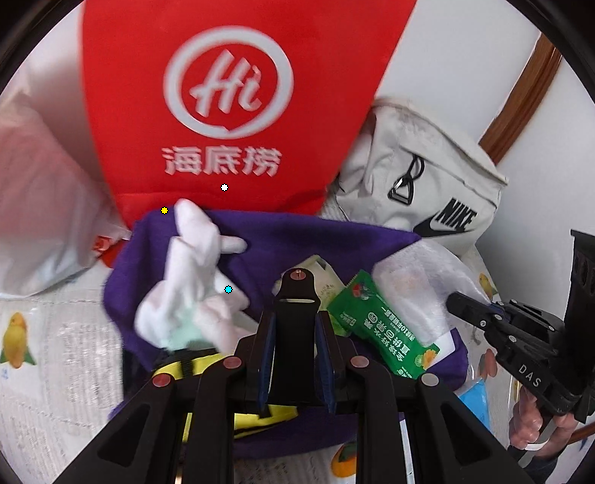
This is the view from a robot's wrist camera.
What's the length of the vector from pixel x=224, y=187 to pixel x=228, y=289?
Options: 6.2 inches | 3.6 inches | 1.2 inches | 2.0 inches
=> 3.6 inches
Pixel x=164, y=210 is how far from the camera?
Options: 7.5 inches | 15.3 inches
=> 7.5 inches
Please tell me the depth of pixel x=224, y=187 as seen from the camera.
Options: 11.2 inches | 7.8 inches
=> 7.8 inches
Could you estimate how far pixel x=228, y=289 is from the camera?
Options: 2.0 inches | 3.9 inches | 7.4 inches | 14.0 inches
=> 7.4 inches
